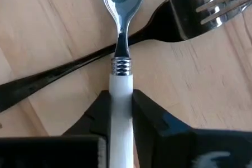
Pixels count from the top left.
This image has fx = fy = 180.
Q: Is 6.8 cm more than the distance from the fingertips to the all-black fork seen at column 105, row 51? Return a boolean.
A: true
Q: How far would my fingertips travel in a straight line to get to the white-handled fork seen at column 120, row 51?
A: 0.031 m
